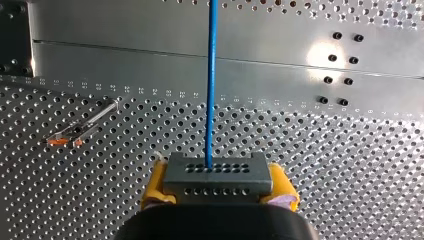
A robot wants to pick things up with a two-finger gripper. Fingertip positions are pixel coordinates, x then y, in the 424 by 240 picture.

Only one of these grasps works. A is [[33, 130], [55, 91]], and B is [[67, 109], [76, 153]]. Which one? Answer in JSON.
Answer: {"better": "B", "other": "misses"}

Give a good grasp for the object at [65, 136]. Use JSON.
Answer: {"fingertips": [[47, 133], [104, 130]]}

